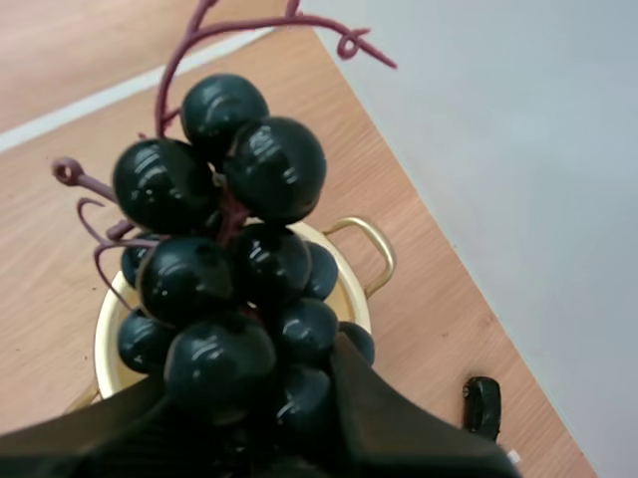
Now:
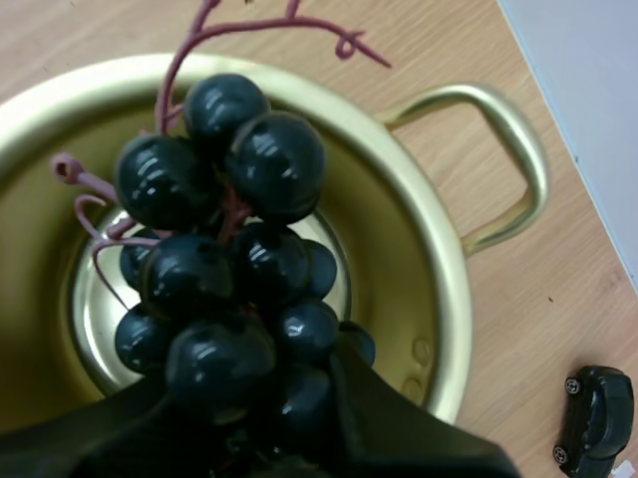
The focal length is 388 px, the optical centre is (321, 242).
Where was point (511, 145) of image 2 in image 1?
[375, 242]
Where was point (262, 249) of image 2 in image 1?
moved
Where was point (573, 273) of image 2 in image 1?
[459, 316]
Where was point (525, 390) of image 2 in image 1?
[434, 395]
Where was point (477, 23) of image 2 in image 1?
[385, 171]
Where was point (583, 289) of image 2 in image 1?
[467, 326]
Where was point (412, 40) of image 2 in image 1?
[348, 182]
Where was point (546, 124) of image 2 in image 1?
[432, 226]
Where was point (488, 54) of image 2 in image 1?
[394, 187]
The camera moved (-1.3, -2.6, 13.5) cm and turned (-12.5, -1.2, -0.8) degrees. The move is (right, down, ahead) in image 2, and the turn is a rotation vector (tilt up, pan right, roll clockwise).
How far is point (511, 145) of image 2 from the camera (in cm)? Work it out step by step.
In image 1: (375, 242)
Lens distortion: small
With the camera's turn undone = (375, 242) rotated by (12.5, 1.2, 0.8) degrees = (385, 157)
Parallax in x = 385 − 511 = -126 px
Pixels from centre = 385 − 321 = 64 px
Depth = (focal length × move right − pixels from centre × move ahead) / parallax = (388 × (-1.3) − 64 × 13.5) / (-126) = (-504.4 − 864) / (-126) = -1368.4 / (-126) = 10.9 cm
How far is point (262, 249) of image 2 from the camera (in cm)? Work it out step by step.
In image 1: it moved, so can't triangulate
Estimated depth ≈ 9.2 cm
